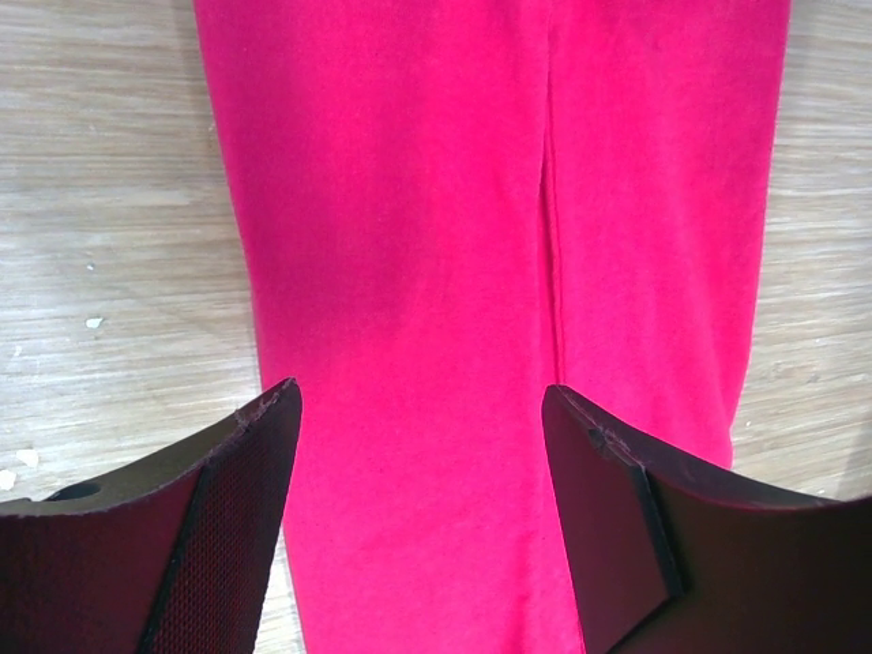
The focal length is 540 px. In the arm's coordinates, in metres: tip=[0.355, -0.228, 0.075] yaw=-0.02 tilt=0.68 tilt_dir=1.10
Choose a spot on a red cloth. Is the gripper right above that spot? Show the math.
Red cloth: pixel (500, 198)
Going straight down, the gripper lands at: (374, 339)
Error right in the image ≈ 0.049 m
Error up in the image ≈ 0.051 m
Image right, in the arm's axes = (cos(yaw), sin(yaw)) = (cos(-0.02), sin(-0.02)) = (1.000, -0.020)
Image up, in the arm's axes = (-sin(yaw), cos(yaw)) = (0.020, 1.000)
Move = error right × image right + error up × image up = 0.049 × (1.000, -0.020) + 0.051 × (0.020, 1.000) = (0.050, 0.050) m
New position = tip + move = (0.355, -0.228) + (0.050, 0.050) = (0.405, -0.178) m
Length of the move = √(0.050² + 0.050²) = 0.071 m
Lined up (within 0.02 m)? 0.071 ≥ 0.02, so no
